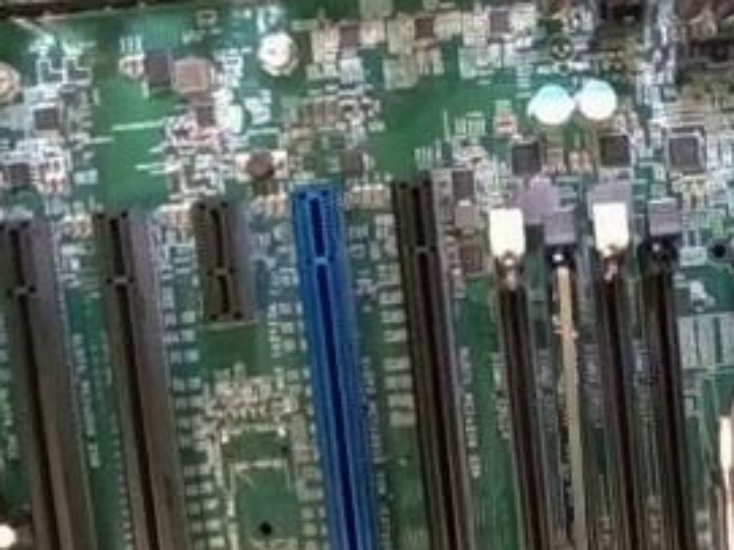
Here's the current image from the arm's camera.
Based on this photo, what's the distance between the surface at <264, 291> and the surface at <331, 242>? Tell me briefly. Between the surface at <264, 291> and the surface at <331, 242>, the distance is 2.1cm.
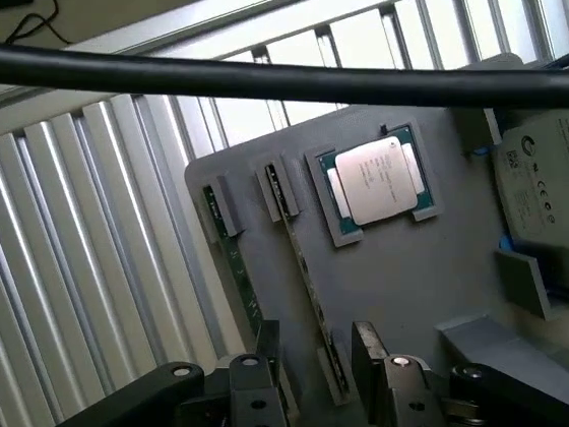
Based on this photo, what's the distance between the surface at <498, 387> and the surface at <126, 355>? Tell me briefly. Between the surface at <498, 387> and the surface at <126, 355>, the distance is 23.2cm.
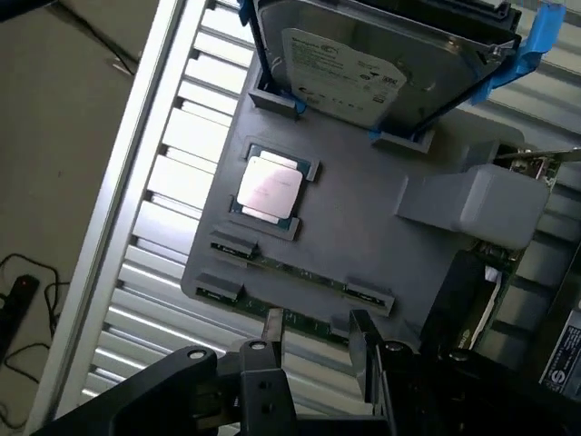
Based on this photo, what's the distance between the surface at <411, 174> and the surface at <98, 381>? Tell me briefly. Between the surface at <411, 174> and the surface at <98, 381>, the distance is 31.7cm.
